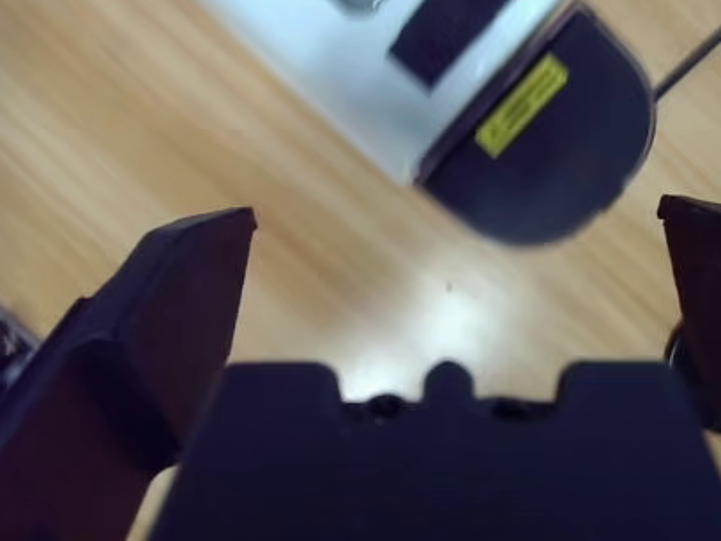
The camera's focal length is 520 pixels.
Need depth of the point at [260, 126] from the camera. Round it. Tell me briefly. 15 inches, roughly.
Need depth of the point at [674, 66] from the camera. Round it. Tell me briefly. 14 inches, roughly.
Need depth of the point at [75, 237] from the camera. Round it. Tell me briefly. 16 inches, roughly.
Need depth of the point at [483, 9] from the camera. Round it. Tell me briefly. 6 inches, roughly.
